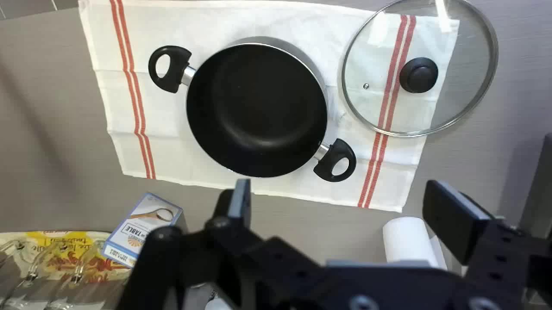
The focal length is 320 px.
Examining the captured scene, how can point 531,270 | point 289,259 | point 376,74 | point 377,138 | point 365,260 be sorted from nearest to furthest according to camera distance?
point 289,259
point 531,270
point 376,74
point 377,138
point 365,260

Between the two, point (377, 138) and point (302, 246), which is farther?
point (302, 246)

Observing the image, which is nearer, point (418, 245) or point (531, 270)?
point (531, 270)

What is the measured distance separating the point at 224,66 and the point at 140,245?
17.75 inches

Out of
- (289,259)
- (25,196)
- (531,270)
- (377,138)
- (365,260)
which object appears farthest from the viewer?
(25,196)

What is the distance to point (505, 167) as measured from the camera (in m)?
0.622

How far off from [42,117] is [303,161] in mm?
637

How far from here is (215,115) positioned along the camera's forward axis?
0.643 m

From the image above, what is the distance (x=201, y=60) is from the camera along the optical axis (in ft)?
2.012

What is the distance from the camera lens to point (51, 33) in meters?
0.638

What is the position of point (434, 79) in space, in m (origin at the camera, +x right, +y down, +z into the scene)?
(0.250, -0.122, 0.502)

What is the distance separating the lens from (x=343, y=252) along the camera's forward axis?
0.818 meters

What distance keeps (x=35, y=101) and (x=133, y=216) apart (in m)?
0.347

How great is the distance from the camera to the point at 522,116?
0.564 meters

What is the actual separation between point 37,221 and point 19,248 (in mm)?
119

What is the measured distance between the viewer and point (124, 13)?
1.941 ft

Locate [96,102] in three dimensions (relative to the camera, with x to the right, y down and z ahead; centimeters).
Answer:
(-40.3, -11.9, 70.6)

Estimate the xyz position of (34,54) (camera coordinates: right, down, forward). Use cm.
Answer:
(-51.2, -21.6, 67.0)

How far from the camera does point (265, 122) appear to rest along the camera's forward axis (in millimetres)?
655

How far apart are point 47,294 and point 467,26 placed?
1.220 meters

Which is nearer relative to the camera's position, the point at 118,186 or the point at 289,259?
the point at 289,259

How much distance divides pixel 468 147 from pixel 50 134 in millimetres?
940

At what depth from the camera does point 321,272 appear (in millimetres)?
85
